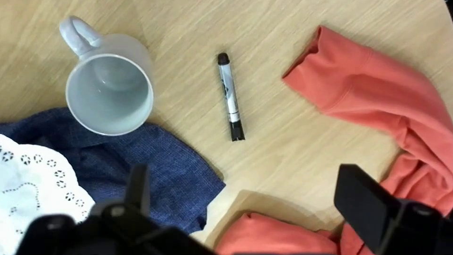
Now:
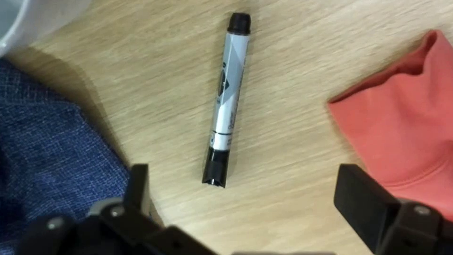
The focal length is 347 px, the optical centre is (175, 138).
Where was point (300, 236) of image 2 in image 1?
[297, 151]
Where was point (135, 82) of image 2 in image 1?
[181, 103]
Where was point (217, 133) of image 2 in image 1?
[231, 114]
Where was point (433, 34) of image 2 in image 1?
[319, 27]
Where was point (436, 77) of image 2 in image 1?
[328, 49]
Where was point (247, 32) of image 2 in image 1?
[228, 61]
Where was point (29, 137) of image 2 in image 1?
[137, 149]
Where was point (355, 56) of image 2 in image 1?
[286, 51]
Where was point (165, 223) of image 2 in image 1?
[220, 170]
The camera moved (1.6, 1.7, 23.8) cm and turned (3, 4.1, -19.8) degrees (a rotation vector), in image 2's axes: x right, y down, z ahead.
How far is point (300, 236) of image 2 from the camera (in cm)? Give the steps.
Match in image 1: (297, 151)
Lens distortion: small
Corrected for the turn = (297, 151) rotated by (-3, -4.1, 19.8) degrees = (256, 204)
Shift in x = 256 − 300 = -44 px
Pixels from centre = 256 − 175 = 81 px
Depth = (focal length × move right − pixels from centre × move ahead) / shift = (347 × 1.6 − 81 × 23.8) / (-44) = (555.2 − 1927.8) / (-44) = -1372.6 / (-44) = 31.2 cm
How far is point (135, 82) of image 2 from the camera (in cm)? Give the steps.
Match in image 1: (181, 103)
Lens distortion: small
Corrected for the turn = (181, 103) rotated by (-3, -4.1, 19.8) degrees = (165, 121)
Shift in y = 121 − 82 = 39 px
Pixels from centre = 121 − 138 = -17 px
Depth = (focal length × move down − pixels from centre × move ahead) / shift = (347 × 1.7 − (-17) × 23.8) / 39 = (589.9 − (-404.6)) / 39 = 994.5 / 39 = 25.5 cm
